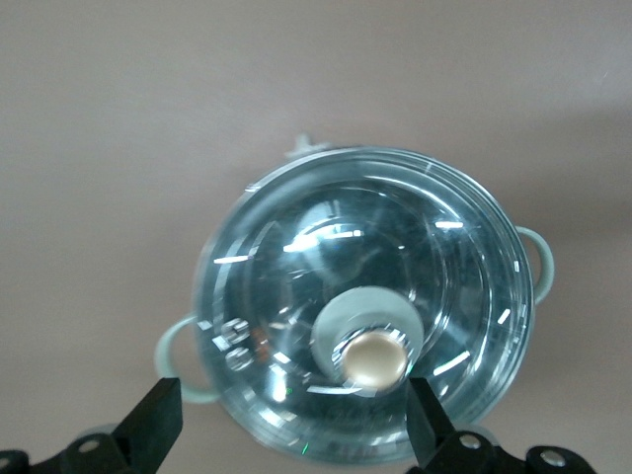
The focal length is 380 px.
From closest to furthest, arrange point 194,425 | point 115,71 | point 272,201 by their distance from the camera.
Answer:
point 272,201
point 115,71
point 194,425

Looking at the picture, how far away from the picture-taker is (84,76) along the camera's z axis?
0.364 m

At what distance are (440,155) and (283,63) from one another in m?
0.181

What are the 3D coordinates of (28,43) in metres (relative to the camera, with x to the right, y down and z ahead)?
(-0.273, -0.186, 0.358)

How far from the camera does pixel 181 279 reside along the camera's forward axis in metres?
0.402

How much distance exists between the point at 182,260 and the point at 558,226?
401 millimetres

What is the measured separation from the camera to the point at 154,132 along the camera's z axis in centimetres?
37.6

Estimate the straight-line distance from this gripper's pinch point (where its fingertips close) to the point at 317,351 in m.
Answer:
0.047

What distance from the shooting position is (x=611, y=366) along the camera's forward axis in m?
0.435

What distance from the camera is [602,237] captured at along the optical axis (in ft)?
1.345

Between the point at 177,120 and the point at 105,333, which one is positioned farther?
the point at 105,333

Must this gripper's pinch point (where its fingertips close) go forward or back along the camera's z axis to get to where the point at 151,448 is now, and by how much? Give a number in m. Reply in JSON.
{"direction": "back", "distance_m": 0.041}

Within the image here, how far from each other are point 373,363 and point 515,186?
0.301 meters

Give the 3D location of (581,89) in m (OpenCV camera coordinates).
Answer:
(0.265, -0.153, 0.383)

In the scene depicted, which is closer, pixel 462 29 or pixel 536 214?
pixel 462 29

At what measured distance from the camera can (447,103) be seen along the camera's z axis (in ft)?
1.251

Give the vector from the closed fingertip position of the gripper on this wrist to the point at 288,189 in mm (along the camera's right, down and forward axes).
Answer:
(-8, -93, 63)

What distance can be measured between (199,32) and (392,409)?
36.6 centimetres

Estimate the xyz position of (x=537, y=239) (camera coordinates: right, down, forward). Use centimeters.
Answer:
(18.0, -0.1, 31.3)

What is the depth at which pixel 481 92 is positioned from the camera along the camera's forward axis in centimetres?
38.1

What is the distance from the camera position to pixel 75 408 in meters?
0.423

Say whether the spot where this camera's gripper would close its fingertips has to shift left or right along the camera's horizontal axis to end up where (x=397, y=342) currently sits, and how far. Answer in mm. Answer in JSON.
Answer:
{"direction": "right", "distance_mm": 48}

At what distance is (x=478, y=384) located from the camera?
256mm

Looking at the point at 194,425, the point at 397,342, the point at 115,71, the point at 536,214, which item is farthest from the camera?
the point at 194,425

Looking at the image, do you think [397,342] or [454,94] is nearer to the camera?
[397,342]

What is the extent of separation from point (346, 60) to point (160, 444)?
0.354 m

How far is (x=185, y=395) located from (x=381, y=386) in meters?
0.196
